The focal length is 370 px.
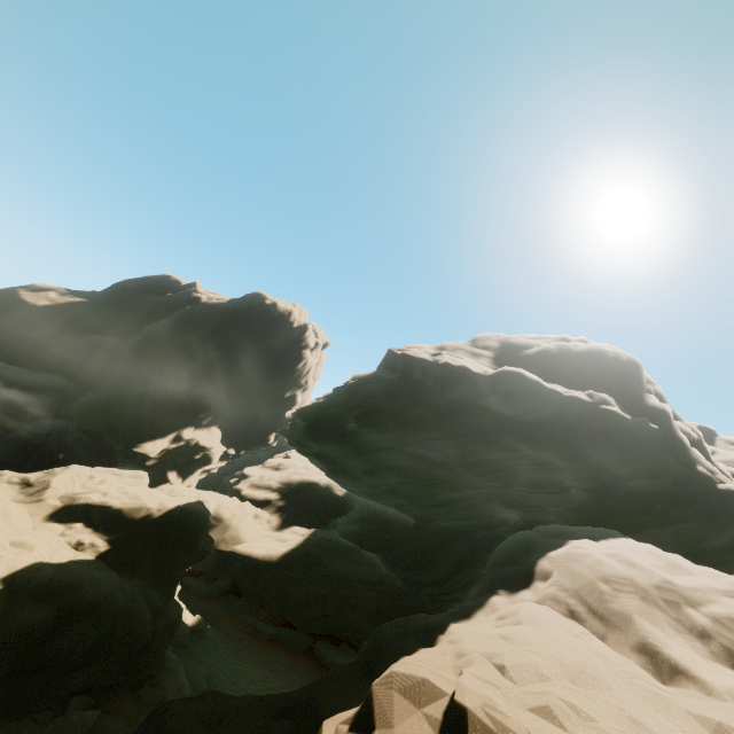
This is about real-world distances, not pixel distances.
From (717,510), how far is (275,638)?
27.4 metres

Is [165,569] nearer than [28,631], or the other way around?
[28,631]

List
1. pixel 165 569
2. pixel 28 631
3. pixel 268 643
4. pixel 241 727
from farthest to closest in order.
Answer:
pixel 268 643, pixel 165 569, pixel 28 631, pixel 241 727

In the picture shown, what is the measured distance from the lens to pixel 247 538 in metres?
32.6

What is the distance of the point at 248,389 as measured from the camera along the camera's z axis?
164ft

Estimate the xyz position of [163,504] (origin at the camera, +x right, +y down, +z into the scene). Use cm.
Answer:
(-997, 671, 1797)

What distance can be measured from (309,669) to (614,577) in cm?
2234

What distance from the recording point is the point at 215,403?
43.8 m

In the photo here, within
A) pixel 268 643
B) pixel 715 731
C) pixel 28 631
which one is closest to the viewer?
pixel 715 731

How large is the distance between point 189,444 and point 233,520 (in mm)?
11039

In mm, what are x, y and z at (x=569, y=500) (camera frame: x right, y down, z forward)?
(11609, 7662, 21047)

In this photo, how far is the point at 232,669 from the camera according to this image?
67.0 ft

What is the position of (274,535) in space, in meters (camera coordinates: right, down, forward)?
(-8.47, 15.42, 33.69)

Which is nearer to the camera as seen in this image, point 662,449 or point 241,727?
point 241,727

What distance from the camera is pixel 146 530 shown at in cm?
1681

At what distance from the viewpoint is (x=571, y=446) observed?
17812 millimetres

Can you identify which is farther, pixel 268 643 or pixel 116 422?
pixel 116 422

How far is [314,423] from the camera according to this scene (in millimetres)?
17844

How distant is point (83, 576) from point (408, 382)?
14.4 meters

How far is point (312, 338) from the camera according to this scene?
5334 centimetres

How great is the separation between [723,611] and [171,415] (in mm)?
42387

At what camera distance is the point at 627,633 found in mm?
6605

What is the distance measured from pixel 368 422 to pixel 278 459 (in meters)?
34.3
